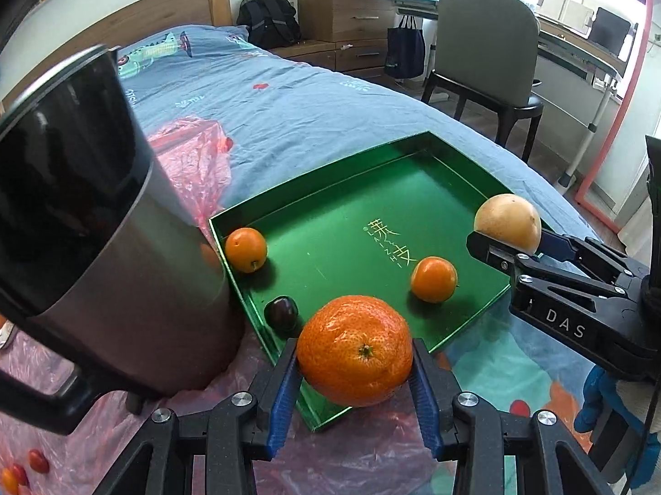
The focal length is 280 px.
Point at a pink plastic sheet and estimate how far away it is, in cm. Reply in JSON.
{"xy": [342, 481], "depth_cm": 15.3}
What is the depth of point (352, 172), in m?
0.317
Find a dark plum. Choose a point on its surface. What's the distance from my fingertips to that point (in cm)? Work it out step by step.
Where the fingertips would meet: at (352, 347), depth ≈ 13.1 cm
Dark plum: at (282, 313), depth ≈ 20.7 cm
Ahead = object depth - fingertip depth = 20.7 - 13.1 = 7.6 cm
Right of the fingertips ≈ -5.4 cm
Down from the fingertips ≈ -0.5 cm
Straight-line distance = √(ahead² + right² + down²) = √(7.6² + (-5.4)² + (-0.5)²) = 9.3 cm
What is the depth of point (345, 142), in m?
0.363
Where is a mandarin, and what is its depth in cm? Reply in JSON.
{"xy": [355, 349], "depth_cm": 9.0}
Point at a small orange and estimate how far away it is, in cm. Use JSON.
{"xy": [245, 249], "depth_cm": 22.8}
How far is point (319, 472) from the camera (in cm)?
15.8
